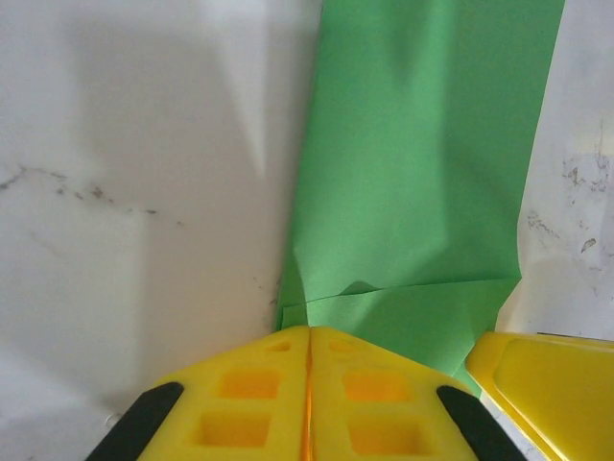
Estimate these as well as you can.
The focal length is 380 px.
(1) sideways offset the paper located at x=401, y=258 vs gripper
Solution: 0.026 m to the right
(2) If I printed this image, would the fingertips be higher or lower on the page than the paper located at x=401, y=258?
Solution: lower
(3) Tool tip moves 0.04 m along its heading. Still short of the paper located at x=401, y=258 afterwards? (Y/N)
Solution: N
